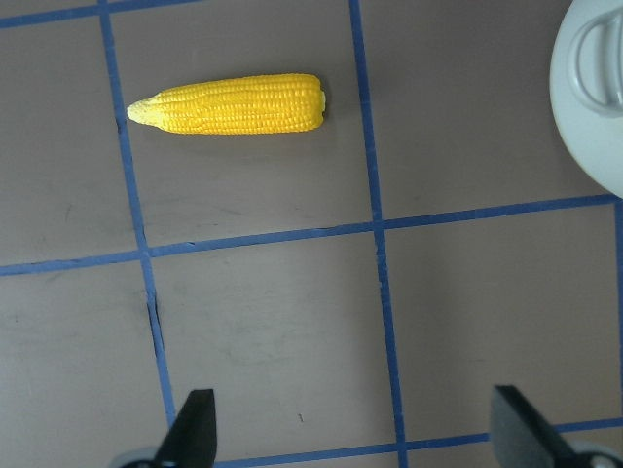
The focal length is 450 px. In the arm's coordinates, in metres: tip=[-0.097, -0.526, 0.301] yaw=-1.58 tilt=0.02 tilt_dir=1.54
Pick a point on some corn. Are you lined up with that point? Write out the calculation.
Corn: pixel (229, 104)
Where the gripper would land: (334, 261)
Offset right in the picture ~ -0.092 m
Offset up in the picture ~ 0.148 m
Picture right, in the arm's axes = (cos(yaw), sin(yaw)) = (cos(-1.58), sin(-1.58)) = (-0.009, -1.000)
Picture up, in the arm's axes = (-sin(yaw), cos(yaw)) = (1.000, -0.009)
Move = offset right * picture right + offset up * picture up = -0.092 * (-0.009, -1.000) + 0.148 * (1.000, -0.009) = (0.149, 0.091) m
New position = tip + move = (-0.097, -0.526) + (0.149, 0.091) = (0.052, -0.435) m
Distance to move = sqrt(0.149**2 + 0.091**2) = 0.175 m
Lined up (within 0.02 m)? 0.175 >= 0.02, so no
